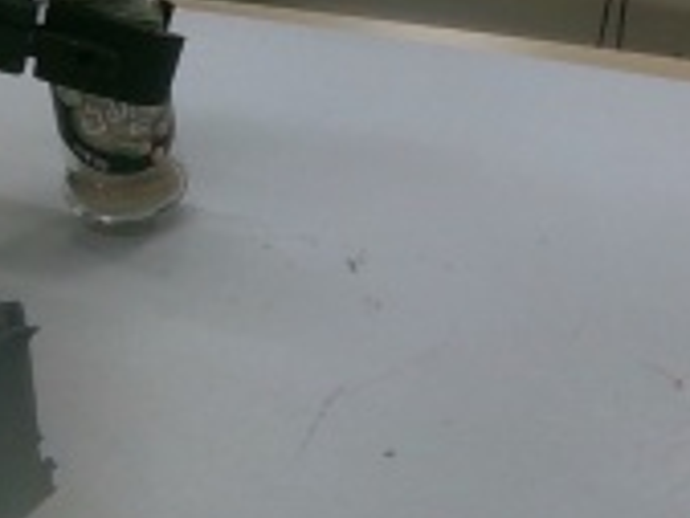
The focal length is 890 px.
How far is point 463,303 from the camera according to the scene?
259 millimetres

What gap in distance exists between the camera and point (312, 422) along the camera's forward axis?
0.21 meters

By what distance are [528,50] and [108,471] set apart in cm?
41.4

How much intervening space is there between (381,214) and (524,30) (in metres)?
1.35

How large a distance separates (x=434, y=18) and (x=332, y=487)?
1.52m

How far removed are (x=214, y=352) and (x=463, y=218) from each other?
10.7cm

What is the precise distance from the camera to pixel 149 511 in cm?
19.0

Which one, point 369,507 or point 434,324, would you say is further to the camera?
point 434,324

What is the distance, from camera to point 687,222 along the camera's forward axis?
299mm

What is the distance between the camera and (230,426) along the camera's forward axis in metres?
0.21

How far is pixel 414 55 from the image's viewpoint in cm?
46.9

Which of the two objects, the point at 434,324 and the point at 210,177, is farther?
the point at 210,177

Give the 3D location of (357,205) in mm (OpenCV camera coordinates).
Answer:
(4, -19, 316)

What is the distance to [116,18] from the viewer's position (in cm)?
25.4

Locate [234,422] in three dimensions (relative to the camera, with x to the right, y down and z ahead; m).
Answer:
(-0.027, 0.040, 0.215)

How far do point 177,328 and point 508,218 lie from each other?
0.12m

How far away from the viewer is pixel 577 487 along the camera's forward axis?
0.632 ft

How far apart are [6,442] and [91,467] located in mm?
127

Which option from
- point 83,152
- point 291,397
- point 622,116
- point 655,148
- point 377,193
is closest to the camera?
point 291,397

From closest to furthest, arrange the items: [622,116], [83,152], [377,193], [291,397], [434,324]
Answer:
[291,397]
[434,324]
[83,152]
[377,193]
[622,116]

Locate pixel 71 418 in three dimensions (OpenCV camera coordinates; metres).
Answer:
(-0.067, 0.039, 0.218)

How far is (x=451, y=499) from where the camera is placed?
0.19m
